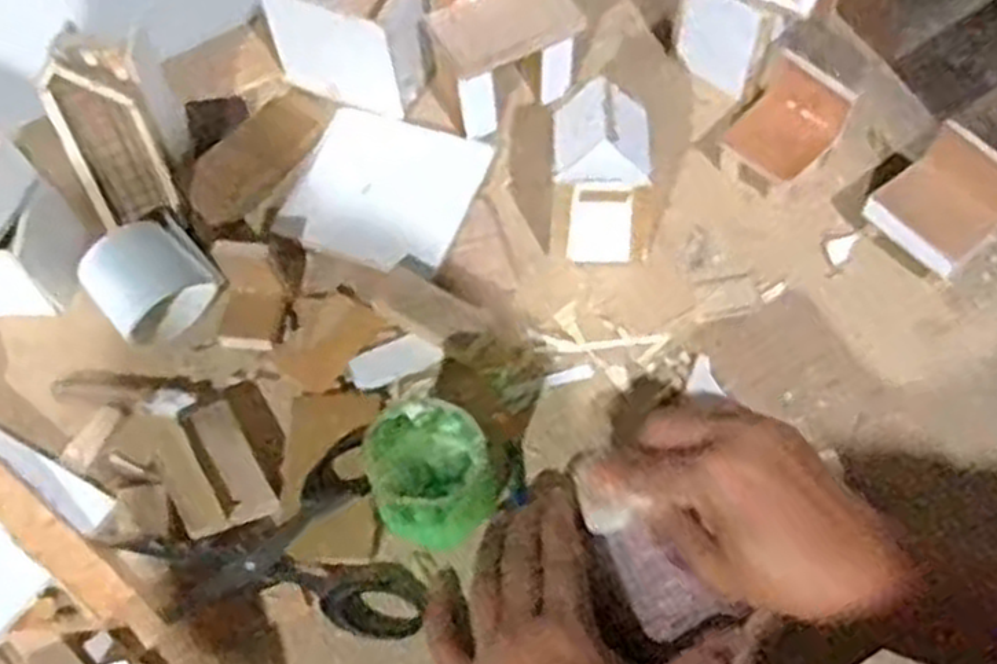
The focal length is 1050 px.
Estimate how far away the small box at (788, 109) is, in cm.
59.3
